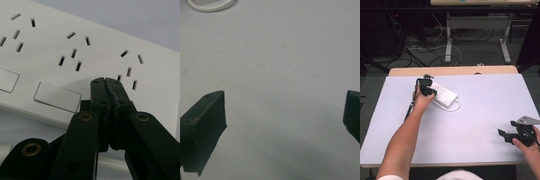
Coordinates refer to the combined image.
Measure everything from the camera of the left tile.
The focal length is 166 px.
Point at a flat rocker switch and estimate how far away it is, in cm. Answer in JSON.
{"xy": [57, 96], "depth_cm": 11.1}
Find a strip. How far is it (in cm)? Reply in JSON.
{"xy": [46, 34], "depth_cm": 12.5}
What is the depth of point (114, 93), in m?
0.09
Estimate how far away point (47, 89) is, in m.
0.11
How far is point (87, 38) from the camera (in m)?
0.13
